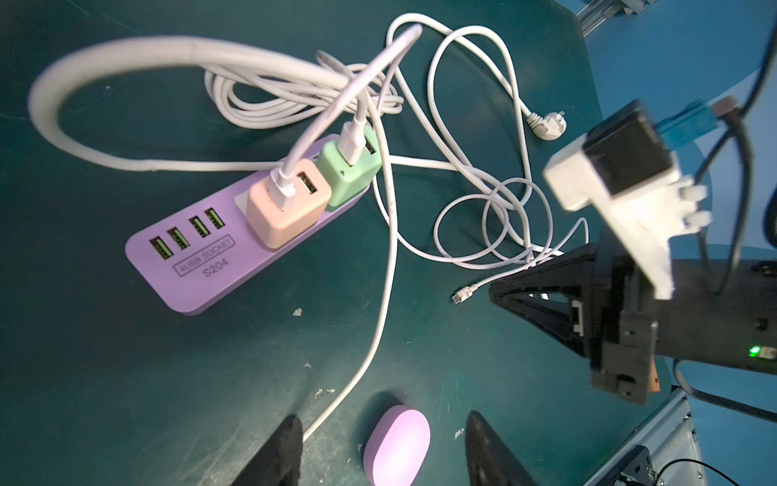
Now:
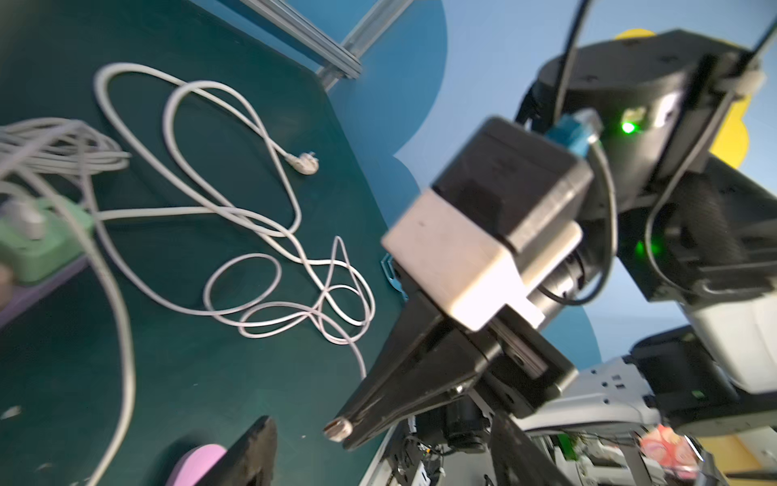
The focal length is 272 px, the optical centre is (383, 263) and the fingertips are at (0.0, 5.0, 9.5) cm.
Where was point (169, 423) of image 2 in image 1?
[385, 370]
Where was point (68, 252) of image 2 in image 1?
[363, 182]
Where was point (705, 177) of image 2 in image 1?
out of view
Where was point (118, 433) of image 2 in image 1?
[364, 367]
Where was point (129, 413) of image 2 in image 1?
[374, 353]
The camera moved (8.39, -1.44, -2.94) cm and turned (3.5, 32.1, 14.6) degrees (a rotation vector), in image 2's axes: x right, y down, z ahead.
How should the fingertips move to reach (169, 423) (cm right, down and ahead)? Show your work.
In image 1: (385, 370)
Lens distortion: small
Corrected for the turn = (385, 370) rotated by (-3.5, -32.1, -14.6) degrees = (252, 424)
Disparity in x = 252 − 169 = 83 px
Pixels from centre = 252 − 383 = -131 px
Depth = (focal length × move right − pixels from centre × move ahead) ÷ disparity = (272 × 8.39 − (-131) × (-2.94)) ÷ 83 = (2282.08 − 385.14) ÷ 83 = 1896.94 ÷ 83 = 22.9 cm
Right of the camera ≈ -18.1 cm
Down from the camera ≈ 12.5 cm
From the fingertips = (right, down, depth) − fingertips = (-18.1, 12.5, 22.9) − (0.0, 5.0, 9.5) = (-18.1, 7.5, 13.4) cm
Between the fingers? no
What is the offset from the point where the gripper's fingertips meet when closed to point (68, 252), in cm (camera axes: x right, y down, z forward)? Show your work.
In image 1: (363, 182)
Lens distortion: small
Corrected for the turn = (363, 182) rotated by (-3.5, -32.1, -14.6) degrees = (162, 214)
Disparity in x = 162 − 68 = 94 px
Pixels from centre = 162 − 383 = -221 px
Depth = (focal length × move right − pixels from centre × move ahead) ÷ disparity = (272 × 8.39 − (-221) × (-2.94)) ÷ 94 = (2282.08 − 649.74) ÷ 94 = 1632.34 ÷ 94 = 17.4 cm
Right of the camera = (x − centre x) × depth ÷ focal length = (68 − 383) × 17.4 ÷ 272 = -20.2 cm
Down from the camera = (y − centre y) × depth ÷ focal length = (252 − 263) × 17.4 ÷ 272 = -0.7 cm
From the fingertips = (right, down, depth) − fingertips = (-20.2, -0.7, 17.4) − (0.0, 5.0, 9.5) = (-20.2, -5.7, 7.9) cm
Between the fingers? no
